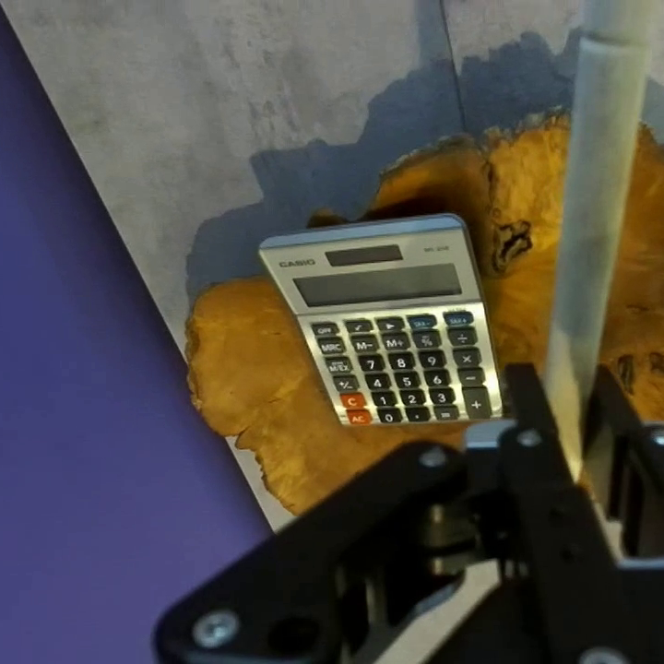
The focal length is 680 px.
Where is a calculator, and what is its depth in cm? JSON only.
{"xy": [375, 278], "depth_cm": 31.6}
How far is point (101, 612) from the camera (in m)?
0.418
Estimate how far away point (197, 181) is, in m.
0.386
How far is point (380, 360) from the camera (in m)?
0.355
